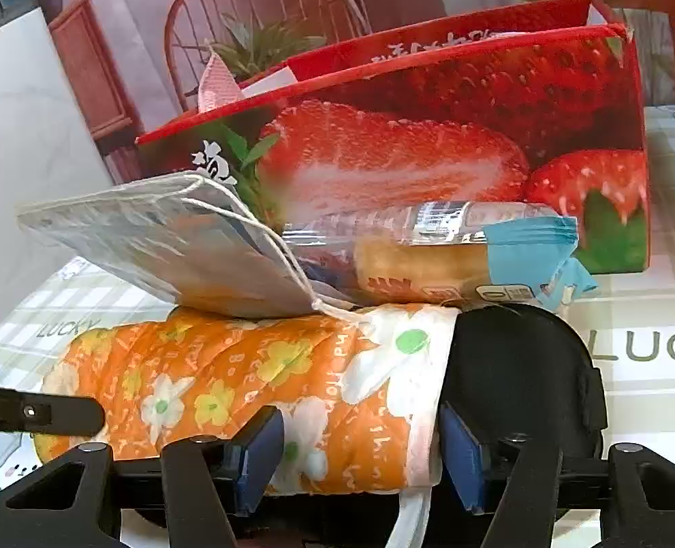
What is the distance between the camera and the red strawberry-print paper bag seen at (453, 120), in cm? Answer in JSON.
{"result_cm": 23.8}
Camera-to-point (633, 47) range, in cm? Answer in JSON.
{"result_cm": 18.1}
Point (614, 317) vs point (68, 93): is the first one farther from the camera? Answer in JSON.
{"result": false}
which is deeper point (387, 476) or point (552, 34)
Answer in JSON.
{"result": "point (552, 34)"}
